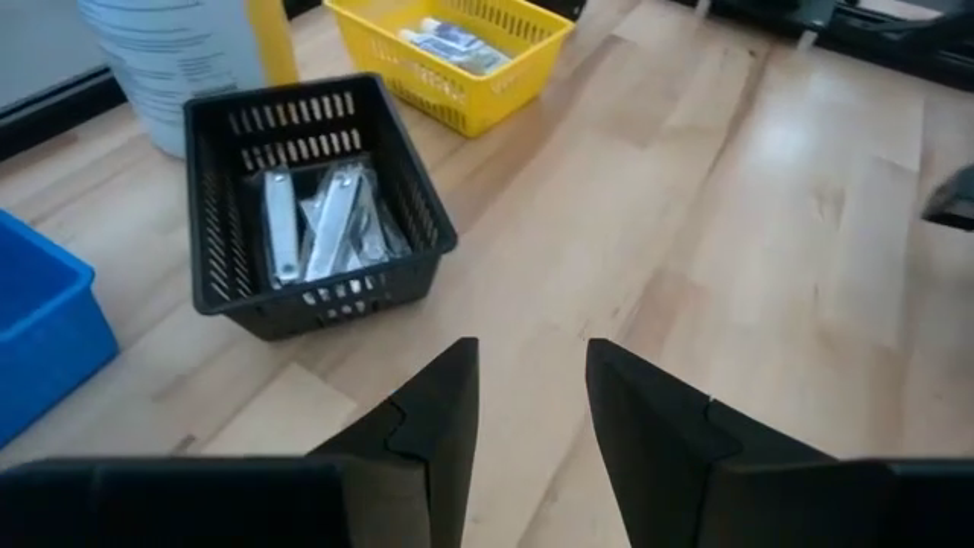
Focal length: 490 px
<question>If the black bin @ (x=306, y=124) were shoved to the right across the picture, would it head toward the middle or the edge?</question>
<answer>the middle</answer>
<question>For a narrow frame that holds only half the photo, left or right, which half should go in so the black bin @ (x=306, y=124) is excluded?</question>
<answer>right</answer>
